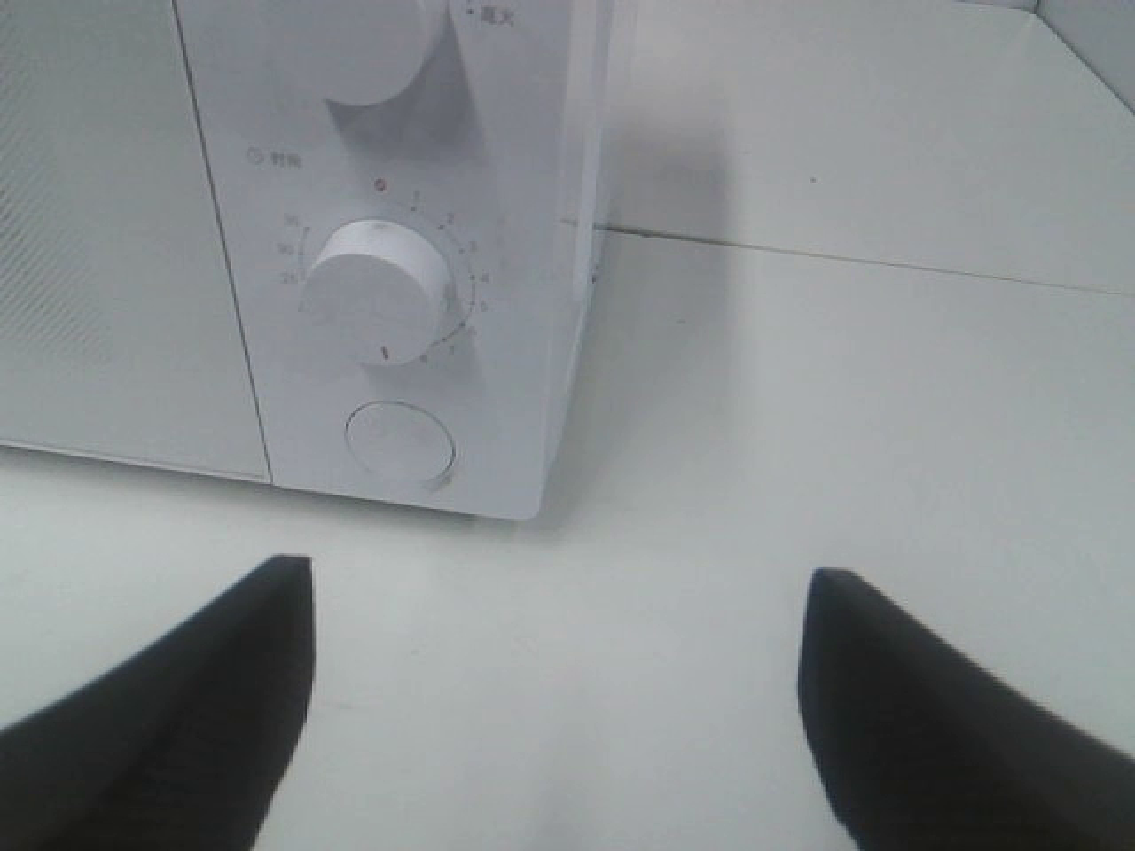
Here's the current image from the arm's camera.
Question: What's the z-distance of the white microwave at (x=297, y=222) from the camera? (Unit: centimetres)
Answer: The white microwave at (x=297, y=222) sits about 24.0 cm away.

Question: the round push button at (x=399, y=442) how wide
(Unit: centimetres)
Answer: 3.5 cm, roughly.

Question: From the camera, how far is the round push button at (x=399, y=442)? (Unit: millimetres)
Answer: About 283 mm.

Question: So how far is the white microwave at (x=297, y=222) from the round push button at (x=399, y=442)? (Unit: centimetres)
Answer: 7.8 cm

